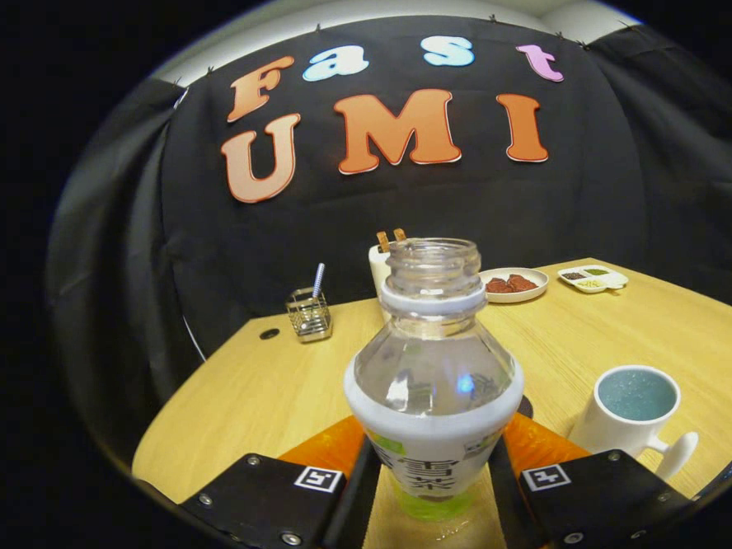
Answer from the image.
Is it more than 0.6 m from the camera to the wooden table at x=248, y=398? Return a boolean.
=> False
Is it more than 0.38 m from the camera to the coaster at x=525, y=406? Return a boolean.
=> False
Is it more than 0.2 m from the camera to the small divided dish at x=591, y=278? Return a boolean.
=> True
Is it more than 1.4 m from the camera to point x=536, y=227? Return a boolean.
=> False
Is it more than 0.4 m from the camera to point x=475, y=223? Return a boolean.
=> True
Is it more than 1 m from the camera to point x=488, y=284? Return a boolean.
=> False
